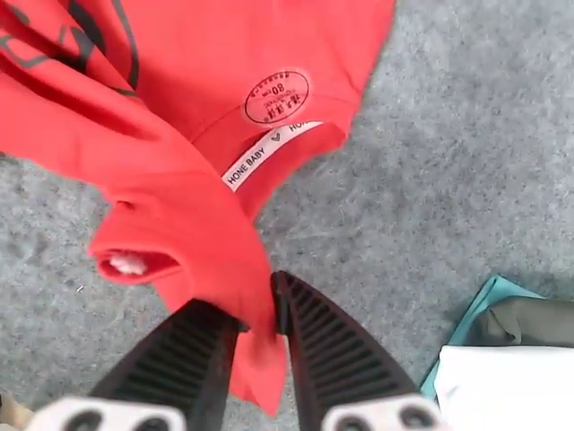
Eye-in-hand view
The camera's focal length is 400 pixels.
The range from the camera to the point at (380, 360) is 9.2 cm.
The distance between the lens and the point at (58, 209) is 21.4 cm.
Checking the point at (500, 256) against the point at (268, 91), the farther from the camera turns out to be the point at (500, 256).
